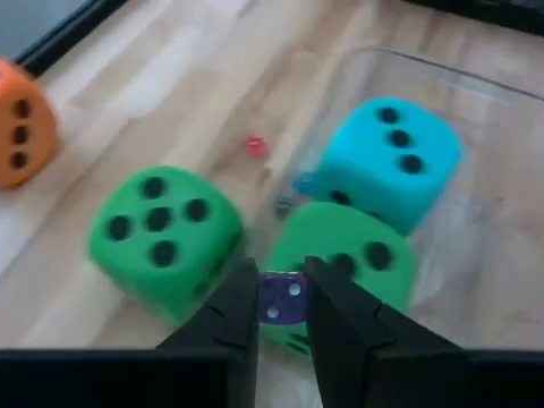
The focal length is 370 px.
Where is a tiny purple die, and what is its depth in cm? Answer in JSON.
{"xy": [282, 285], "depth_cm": 9.7}
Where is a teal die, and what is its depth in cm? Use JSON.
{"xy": [393, 152], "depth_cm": 23.8}
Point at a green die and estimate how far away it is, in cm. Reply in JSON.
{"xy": [167, 234], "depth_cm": 21.3}
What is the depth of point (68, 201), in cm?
31.6
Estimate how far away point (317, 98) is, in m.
0.38
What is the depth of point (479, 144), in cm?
35.0
